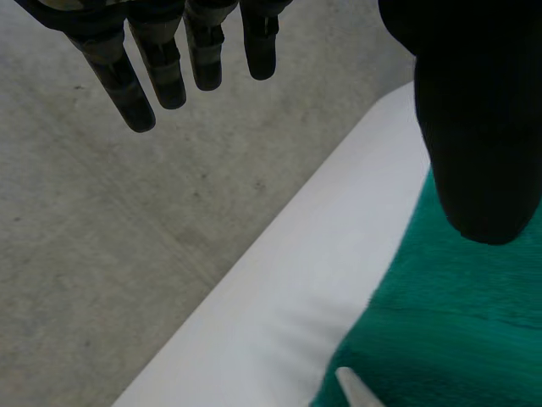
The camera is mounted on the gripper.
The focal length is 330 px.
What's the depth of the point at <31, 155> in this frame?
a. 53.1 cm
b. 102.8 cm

a. 53.1 cm

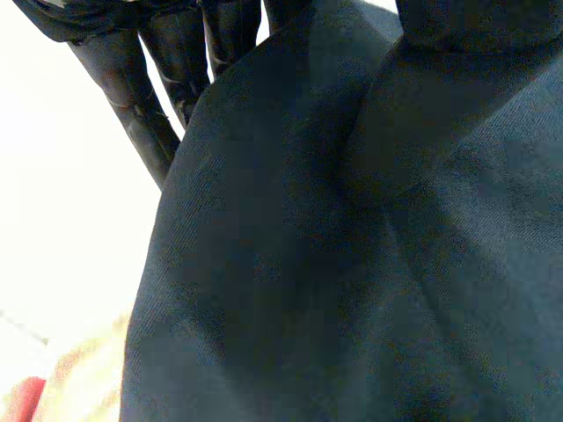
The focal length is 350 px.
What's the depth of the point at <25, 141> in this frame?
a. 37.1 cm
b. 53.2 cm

b. 53.2 cm

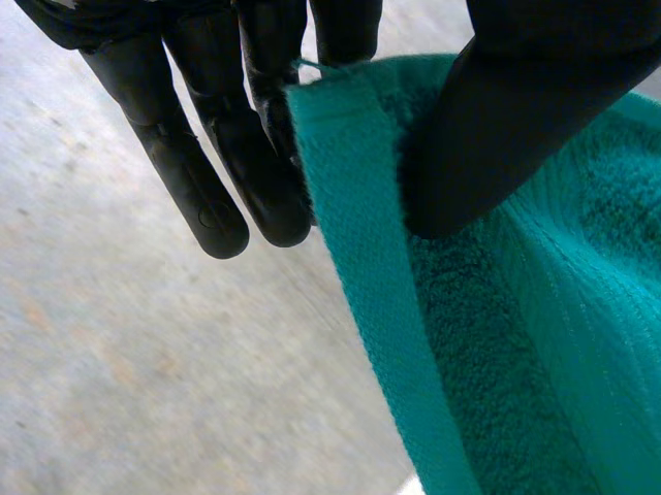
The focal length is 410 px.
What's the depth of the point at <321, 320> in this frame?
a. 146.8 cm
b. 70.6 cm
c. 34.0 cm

b. 70.6 cm

